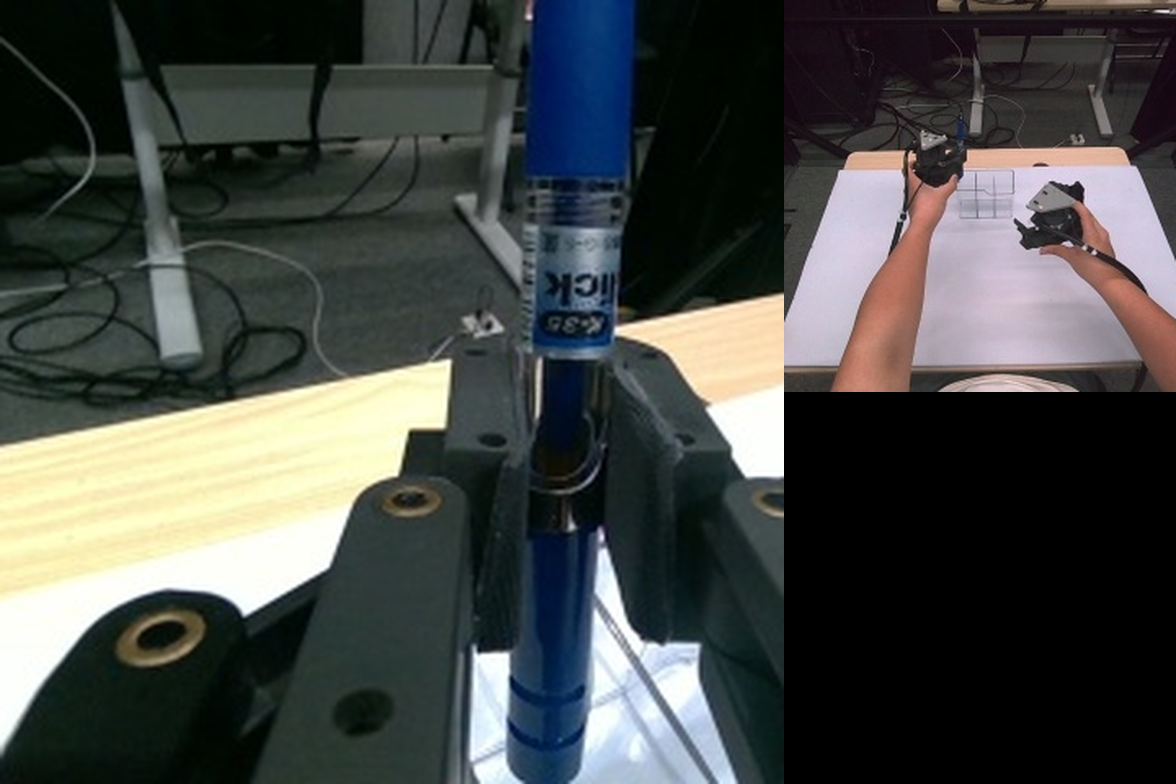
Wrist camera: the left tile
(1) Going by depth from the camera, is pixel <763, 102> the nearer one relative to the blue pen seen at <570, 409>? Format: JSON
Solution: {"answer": false}
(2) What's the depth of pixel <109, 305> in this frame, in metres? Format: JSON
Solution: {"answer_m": 1.497}
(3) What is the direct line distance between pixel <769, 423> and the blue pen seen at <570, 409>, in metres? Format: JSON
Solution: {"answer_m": 0.298}
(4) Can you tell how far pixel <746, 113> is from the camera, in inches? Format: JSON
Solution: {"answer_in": 42.3}
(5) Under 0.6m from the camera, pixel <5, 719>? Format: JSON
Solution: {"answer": true}
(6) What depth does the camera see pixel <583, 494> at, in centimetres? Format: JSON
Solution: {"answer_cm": 9.6}
